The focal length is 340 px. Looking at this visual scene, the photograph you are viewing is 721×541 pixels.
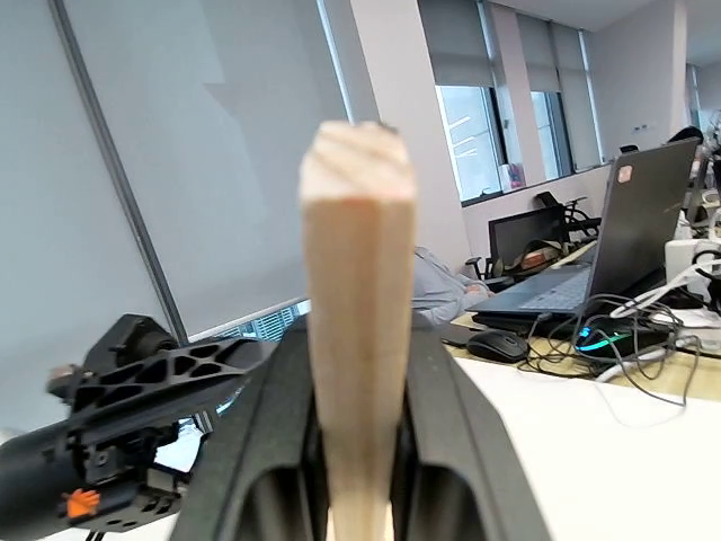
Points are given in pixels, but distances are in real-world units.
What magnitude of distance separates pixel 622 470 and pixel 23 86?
1.693 meters

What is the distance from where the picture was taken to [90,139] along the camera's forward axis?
3.796 ft

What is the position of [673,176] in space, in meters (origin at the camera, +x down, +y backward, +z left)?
(-0.191, -0.574, -0.529)

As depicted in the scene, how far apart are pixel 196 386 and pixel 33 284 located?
1.333 meters

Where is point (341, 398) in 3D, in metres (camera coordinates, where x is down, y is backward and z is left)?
(0.019, -0.060, 0.003)

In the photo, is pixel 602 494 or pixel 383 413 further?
pixel 602 494

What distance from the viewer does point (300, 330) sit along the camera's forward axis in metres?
0.078

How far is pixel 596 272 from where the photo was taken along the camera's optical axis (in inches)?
20.21

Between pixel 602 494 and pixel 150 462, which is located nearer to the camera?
pixel 150 462

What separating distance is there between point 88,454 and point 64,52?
155.0cm

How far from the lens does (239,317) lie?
1469mm

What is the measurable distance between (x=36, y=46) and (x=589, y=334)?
1707 millimetres

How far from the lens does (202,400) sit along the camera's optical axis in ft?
0.492

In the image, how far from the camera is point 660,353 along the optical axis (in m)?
0.431

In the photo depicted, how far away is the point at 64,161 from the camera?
1117 mm

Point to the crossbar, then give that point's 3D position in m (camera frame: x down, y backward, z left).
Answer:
[358, 338], at (0.008, -0.055, 0.000)

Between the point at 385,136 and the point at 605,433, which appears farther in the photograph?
the point at 605,433

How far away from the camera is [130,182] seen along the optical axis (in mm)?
1227
